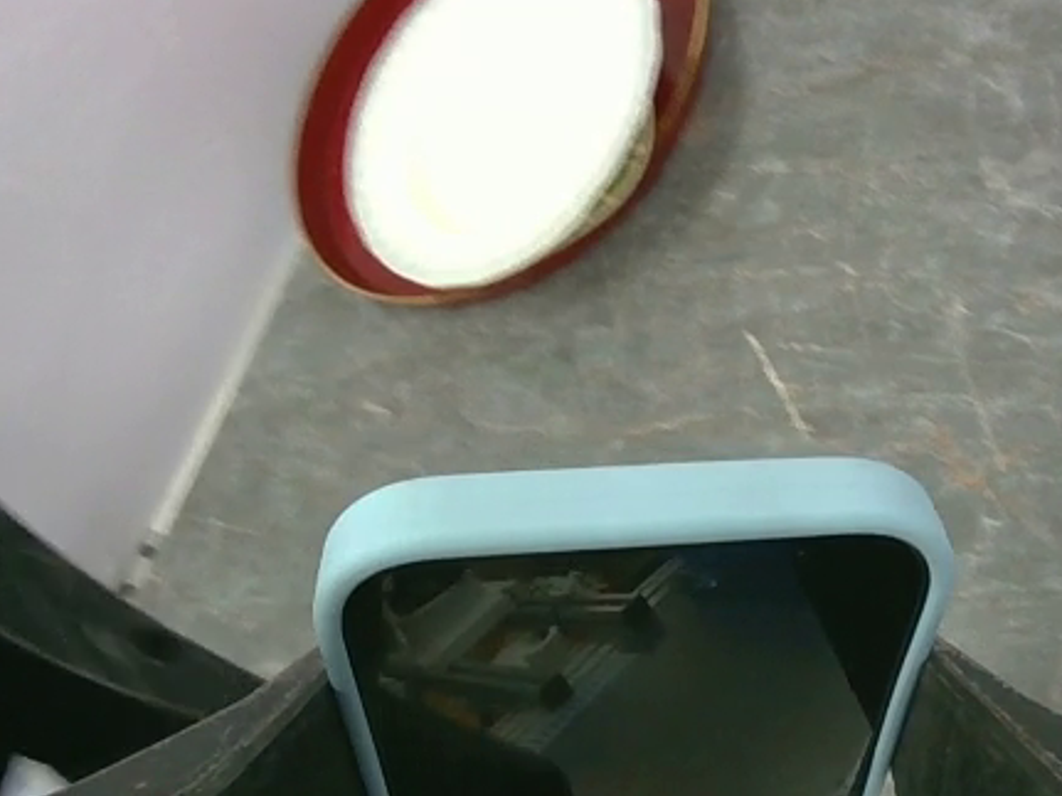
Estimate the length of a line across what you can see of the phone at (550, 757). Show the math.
True size ≈ 7.3 cm
Edges: (361, 767), (895, 739)
Size in pixels = √((895 − 361)² + (767 − 739)²) = 535 px
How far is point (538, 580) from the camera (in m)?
0.105
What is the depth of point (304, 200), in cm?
61.8
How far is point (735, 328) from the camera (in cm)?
48.6
